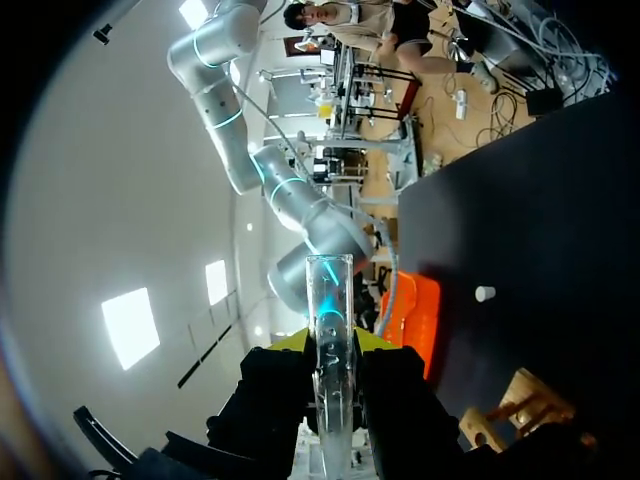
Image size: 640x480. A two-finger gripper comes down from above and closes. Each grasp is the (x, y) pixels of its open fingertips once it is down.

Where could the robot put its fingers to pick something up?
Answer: [[488, 278], [490, 306]]

